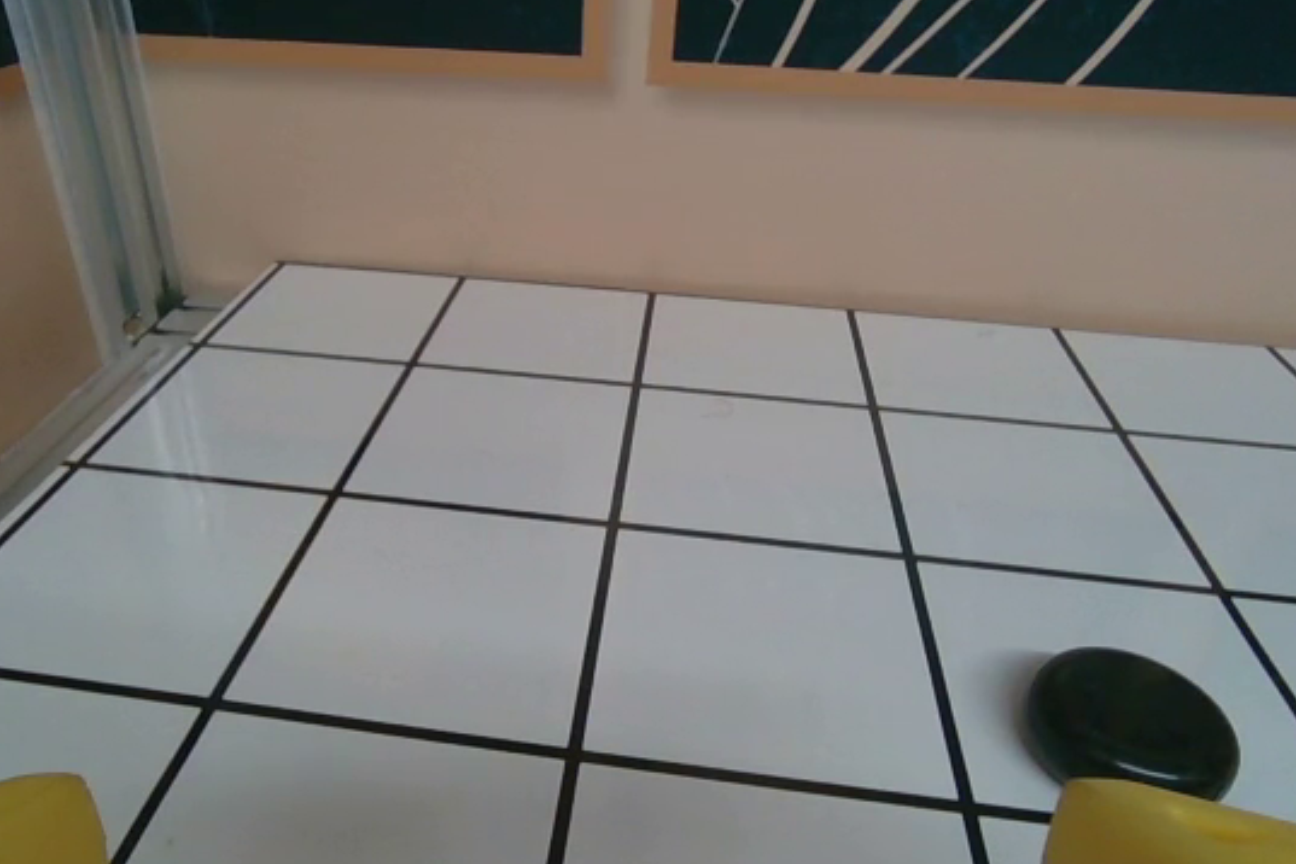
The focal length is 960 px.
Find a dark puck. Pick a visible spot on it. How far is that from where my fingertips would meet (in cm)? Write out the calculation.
Where the fingertips would meet: at (574, 826), depth ≈ 9.4 cm
Dark puck: at (1137, 722), depth ≈ 24.2 cm
Ahead = object depth - fingertip depth = 24.2 - 9.4 = 14.8 cm
Right of the fingertips ≈ 14.6 cm
Down from the fingertips ≈ 2.8 cm
Distance = √(ahead² + right² + down²) = √(14.8² + 14.6² + 2.8²) = 21.0 cm
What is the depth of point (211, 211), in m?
0.51
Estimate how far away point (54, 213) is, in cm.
46.1
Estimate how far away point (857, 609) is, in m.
0.30
